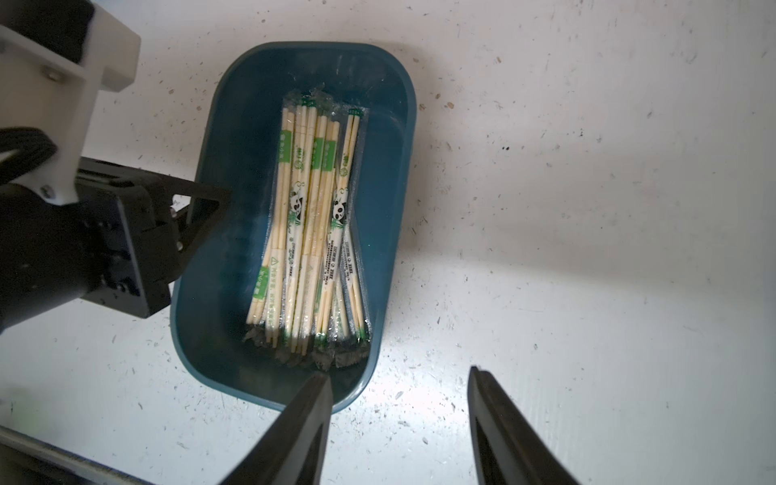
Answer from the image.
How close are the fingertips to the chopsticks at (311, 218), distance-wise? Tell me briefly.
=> Straight-line range from the fingertips to the chopsticks at (311, 218): 18.6 centimeters.
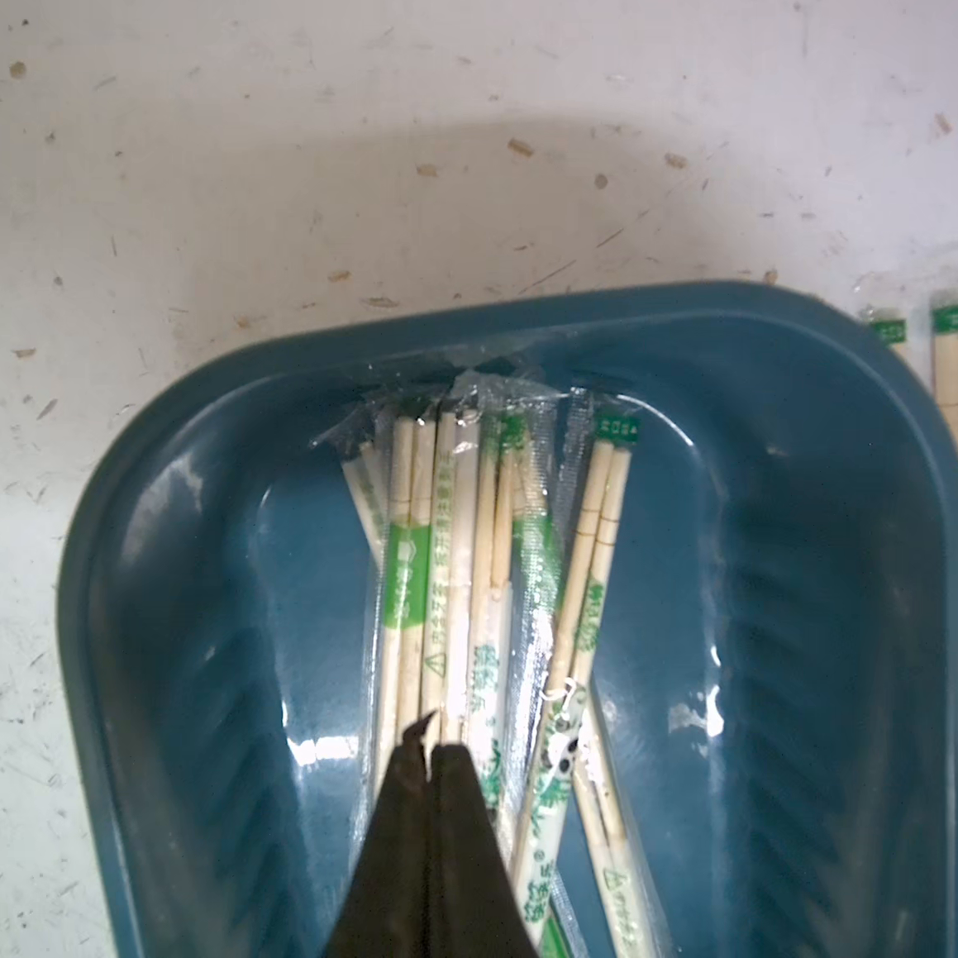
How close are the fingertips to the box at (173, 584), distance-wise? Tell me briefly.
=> Straight-line range from the fingertips to the box at (173, 584): 6.6 centimeters.
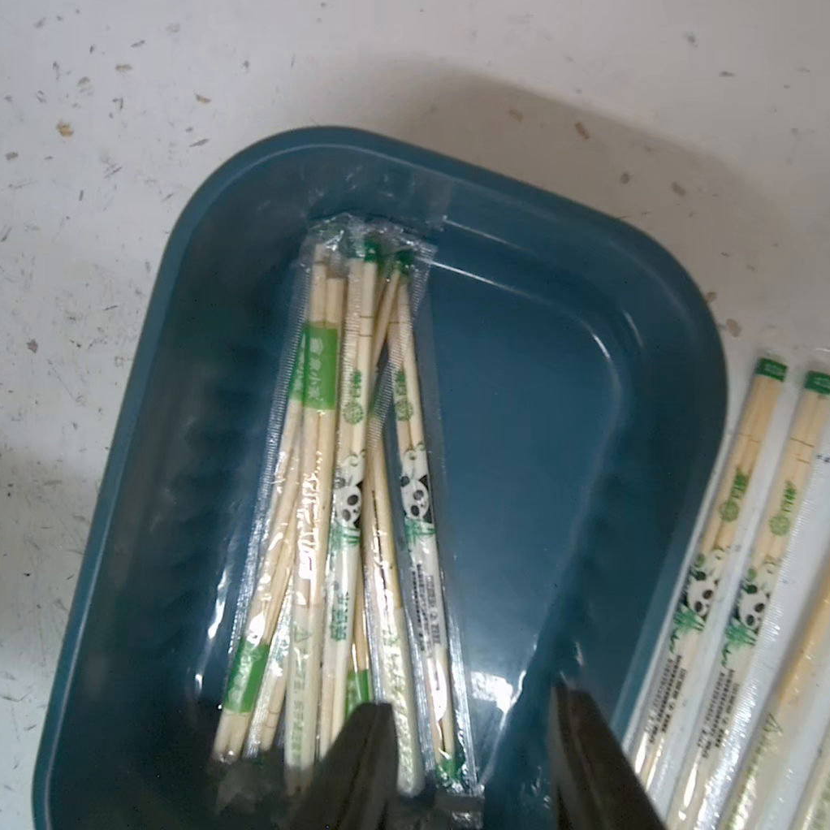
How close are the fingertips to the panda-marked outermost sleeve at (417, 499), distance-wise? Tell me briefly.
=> Straight-line range from the fingertips to the panda-marked outermost sleeve at (417, 499): 12.4 centimeters.
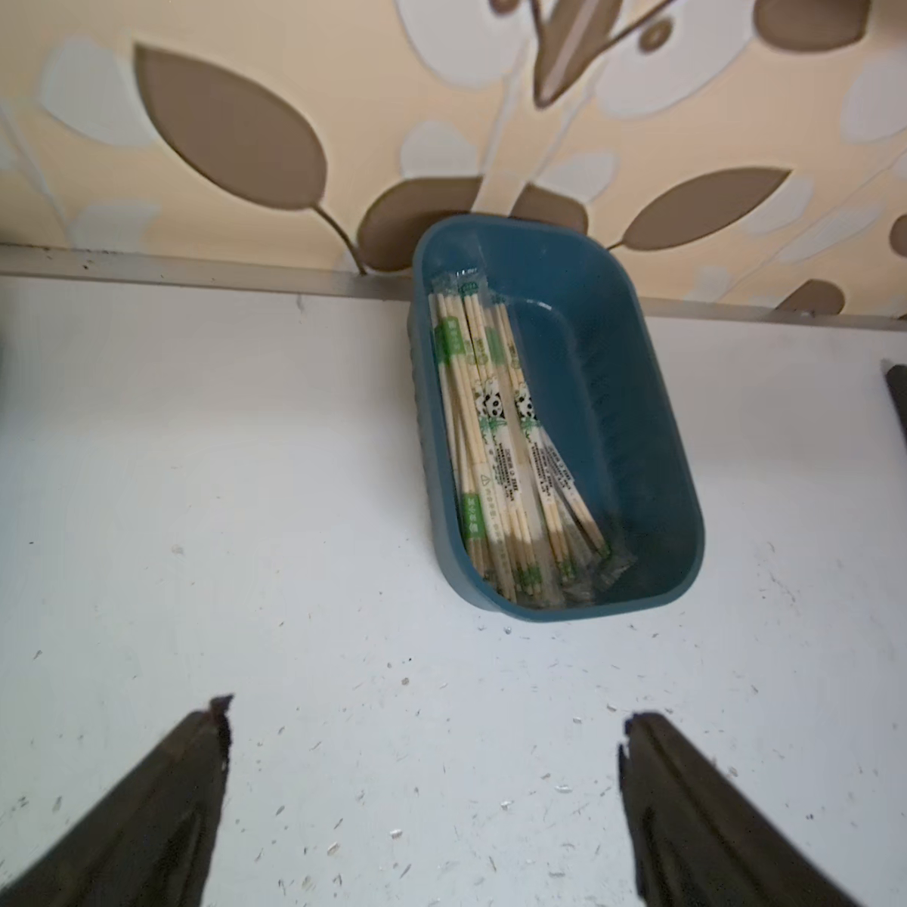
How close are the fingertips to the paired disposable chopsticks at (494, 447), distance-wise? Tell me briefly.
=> Straight-line range from the fingertips to the paired disposable chopsticks at (494, 447): 25.9 centimeters.
